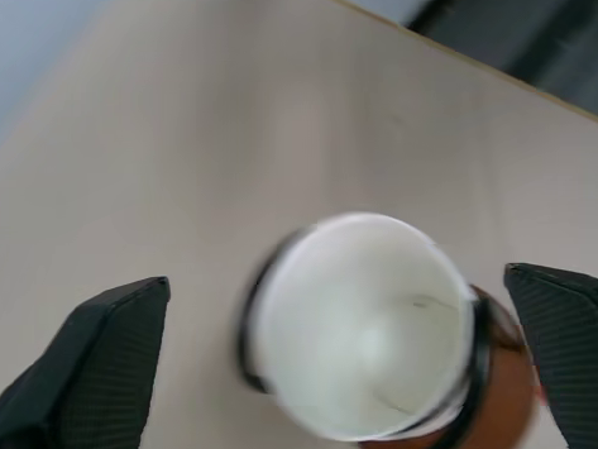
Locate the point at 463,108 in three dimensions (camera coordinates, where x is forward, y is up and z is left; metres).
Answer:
(0.310, 0.072, -0.101)

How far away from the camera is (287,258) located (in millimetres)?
197

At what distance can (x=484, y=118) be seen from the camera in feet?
0.994

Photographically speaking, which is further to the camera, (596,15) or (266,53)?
(596,15)

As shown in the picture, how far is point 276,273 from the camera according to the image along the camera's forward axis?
0.647ft

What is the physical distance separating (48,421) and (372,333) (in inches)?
7.23

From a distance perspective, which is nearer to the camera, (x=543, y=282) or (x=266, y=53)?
(x=543, y=282)

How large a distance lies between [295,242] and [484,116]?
169 mm

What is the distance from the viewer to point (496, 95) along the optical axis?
0.304 meters

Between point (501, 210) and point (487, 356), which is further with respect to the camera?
point (501, 210)

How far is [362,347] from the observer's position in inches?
8.91

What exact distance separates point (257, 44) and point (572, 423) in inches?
14.42

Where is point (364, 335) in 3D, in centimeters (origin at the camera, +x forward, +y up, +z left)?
(22.7, -5.0, -2.9)

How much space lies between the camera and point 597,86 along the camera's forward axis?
922mm

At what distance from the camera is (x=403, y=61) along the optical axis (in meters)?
0.338

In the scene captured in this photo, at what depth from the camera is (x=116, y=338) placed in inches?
2.94

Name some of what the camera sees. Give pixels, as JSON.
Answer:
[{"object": "top cup", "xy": [358, 324]}]

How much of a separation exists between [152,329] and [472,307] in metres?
0.114
